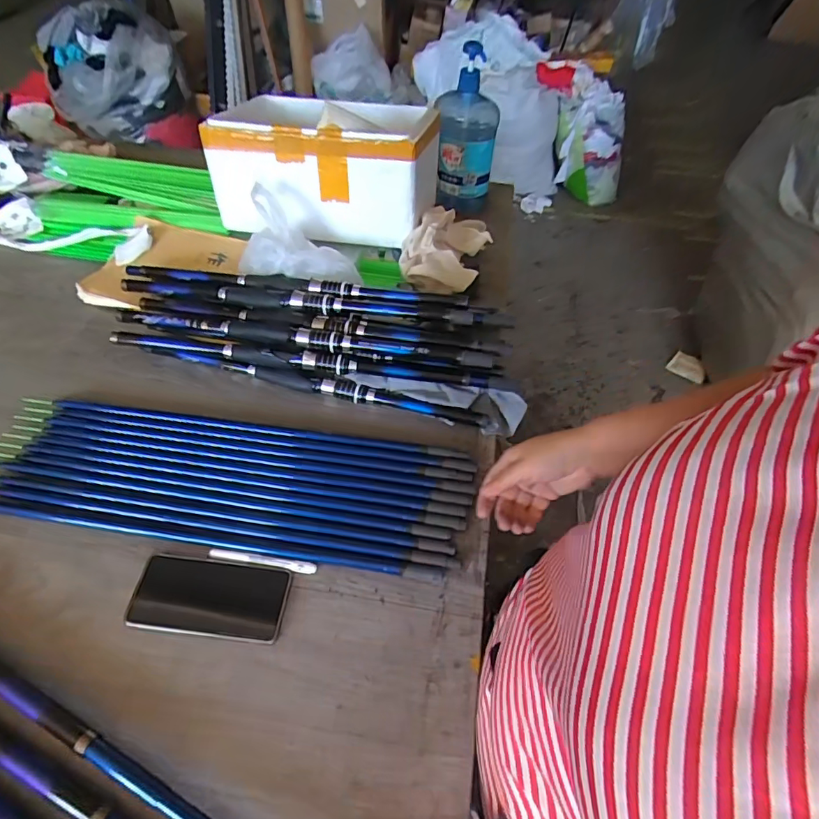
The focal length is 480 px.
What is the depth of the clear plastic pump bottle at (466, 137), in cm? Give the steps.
Edge pixels: (467, 40), (470, 213)
Actual span across the line of sight: about 31.8 cm
Span in pixels = sqrt((470 - 467)^2 + (213 - 40)^2) = 173 px
Distance from the camera = focal length * actual span / span in pixels = 480 * 31.8 / 173 = 88.2 cm
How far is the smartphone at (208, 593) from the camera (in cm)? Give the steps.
Edge pixels: (135, 588), (285, 608)
Actual span across the line of sight: about 16.3 cm
Span in pixels = sqrt((285 - 135)^2 + (608 - 588)^2) = 151 px
Distance from the camera = focal length * actual span / span in pixels = 480 * 16.3 / 151 = 51.8 cm
